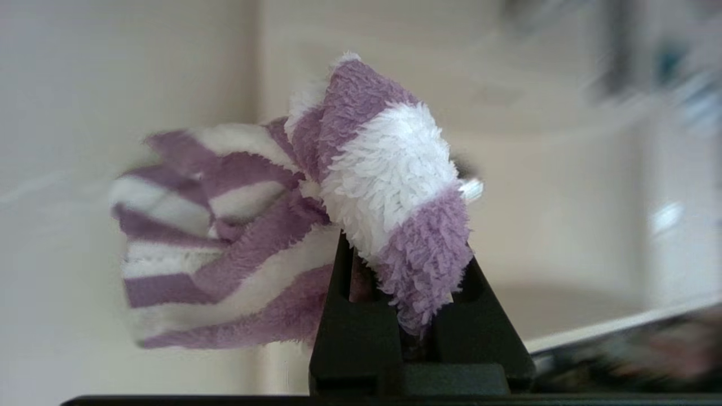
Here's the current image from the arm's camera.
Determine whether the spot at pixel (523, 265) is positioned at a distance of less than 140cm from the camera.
Yes.
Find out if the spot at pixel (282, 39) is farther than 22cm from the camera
Yes.
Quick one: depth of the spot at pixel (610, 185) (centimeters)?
Roughly 60.4cm.
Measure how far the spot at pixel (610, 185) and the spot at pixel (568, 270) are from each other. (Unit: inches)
Roughly 6.2in.
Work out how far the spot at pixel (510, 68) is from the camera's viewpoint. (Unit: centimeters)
Roughly 44.6cm.
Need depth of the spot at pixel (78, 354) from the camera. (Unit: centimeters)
Roughly 28.1cm.
